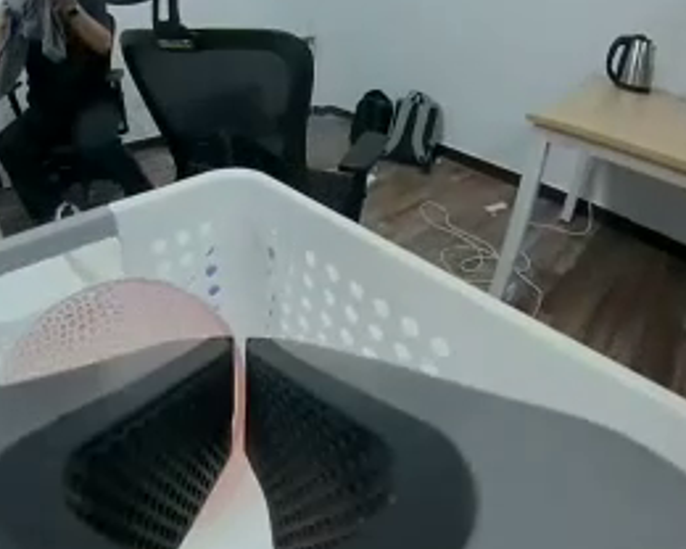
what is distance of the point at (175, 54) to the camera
~67.8 cm

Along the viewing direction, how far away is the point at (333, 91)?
~304.1 cm

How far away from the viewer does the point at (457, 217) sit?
~208.9 cm

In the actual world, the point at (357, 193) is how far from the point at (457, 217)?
~107.0 cm

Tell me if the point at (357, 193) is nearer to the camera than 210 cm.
Yes

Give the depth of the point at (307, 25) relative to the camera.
~271.3 cm

